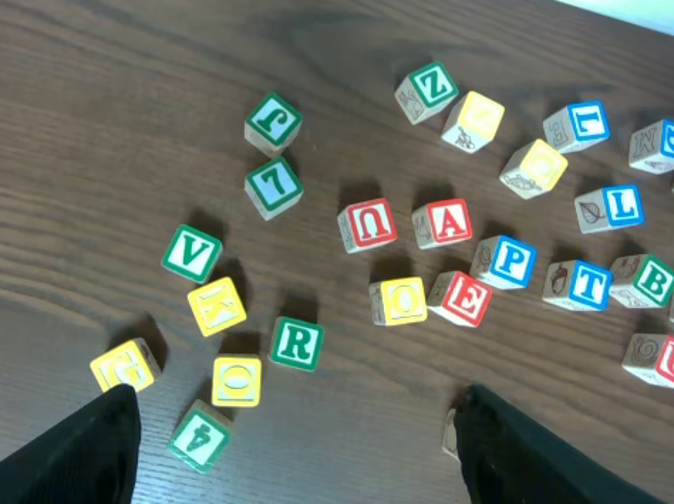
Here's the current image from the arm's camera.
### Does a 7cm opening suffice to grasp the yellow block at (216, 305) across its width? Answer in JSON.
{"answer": true}

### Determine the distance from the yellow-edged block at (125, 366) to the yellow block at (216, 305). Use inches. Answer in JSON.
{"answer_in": 2.6}

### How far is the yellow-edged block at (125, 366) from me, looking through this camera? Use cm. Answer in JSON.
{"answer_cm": 28.5}

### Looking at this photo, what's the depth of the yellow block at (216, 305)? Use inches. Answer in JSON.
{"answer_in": 11.7}

